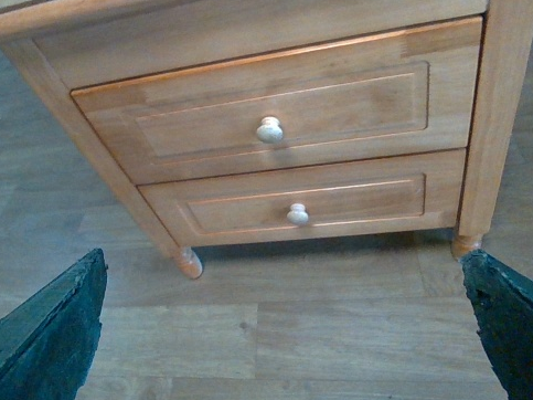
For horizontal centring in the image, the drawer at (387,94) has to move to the left.
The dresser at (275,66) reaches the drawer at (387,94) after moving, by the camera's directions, 10.2 centimetres to the right, 2.2 centimetres down and 1.0 centimetres forward.
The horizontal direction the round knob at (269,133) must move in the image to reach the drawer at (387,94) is right.
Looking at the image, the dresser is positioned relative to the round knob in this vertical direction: up.
